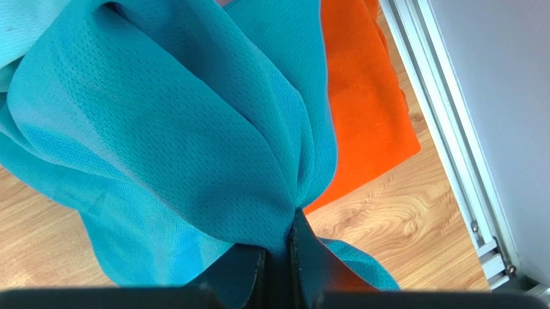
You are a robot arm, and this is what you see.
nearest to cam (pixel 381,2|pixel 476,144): pixel 381,2
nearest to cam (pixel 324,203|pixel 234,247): pixel 234,247
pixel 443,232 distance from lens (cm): 36.7
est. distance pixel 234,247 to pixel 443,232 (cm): 32.1
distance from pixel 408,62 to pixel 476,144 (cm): 12.5
